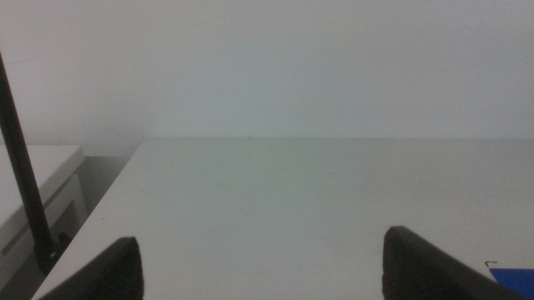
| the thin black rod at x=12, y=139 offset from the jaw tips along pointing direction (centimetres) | 29.0 |
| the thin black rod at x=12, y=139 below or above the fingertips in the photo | above |
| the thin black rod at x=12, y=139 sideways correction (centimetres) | left by 25.1 |
